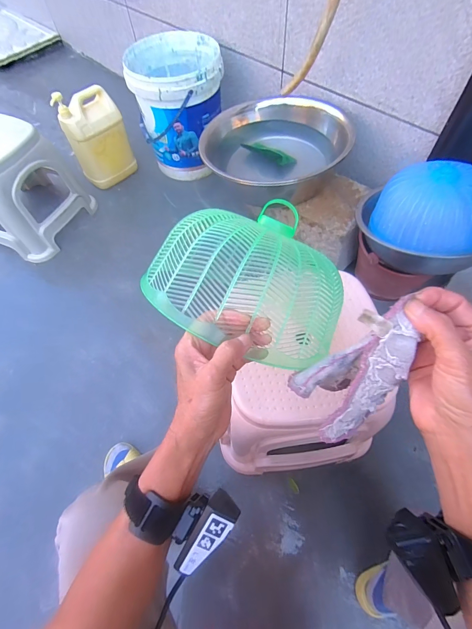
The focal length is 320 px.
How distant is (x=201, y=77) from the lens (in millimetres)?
913

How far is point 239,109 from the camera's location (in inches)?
35.05

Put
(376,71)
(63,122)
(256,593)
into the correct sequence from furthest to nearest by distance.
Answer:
1. (63,122)
2. (376,71)
3. (256,593)

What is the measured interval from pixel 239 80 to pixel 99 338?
3.095ft

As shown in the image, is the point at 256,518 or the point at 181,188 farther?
the point at 181,188

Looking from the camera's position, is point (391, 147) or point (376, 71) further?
point (391, 147)

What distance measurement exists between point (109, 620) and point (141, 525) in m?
0.071

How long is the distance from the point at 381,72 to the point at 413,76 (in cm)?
7.8

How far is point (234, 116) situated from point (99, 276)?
0.606m

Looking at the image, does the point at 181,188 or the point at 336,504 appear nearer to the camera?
the point at 336,504

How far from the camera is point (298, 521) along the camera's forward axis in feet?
2.195

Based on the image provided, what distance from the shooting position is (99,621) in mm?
245

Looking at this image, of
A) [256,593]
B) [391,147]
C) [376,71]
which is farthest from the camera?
[391,147]

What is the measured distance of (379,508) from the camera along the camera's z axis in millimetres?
658

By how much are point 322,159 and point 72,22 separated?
1.492 meters

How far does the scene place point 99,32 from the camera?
1387 millimetres

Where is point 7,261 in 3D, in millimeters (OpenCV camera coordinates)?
(-746, -173, 1028)

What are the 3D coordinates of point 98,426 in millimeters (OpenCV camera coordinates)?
(-338, 274, 774)

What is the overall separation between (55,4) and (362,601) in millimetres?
2434

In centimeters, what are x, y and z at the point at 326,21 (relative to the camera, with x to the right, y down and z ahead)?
(17.9, -58.2, 62.6)

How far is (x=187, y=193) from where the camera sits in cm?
118.0

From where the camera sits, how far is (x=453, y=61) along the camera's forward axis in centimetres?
65.1

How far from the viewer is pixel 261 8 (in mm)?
854
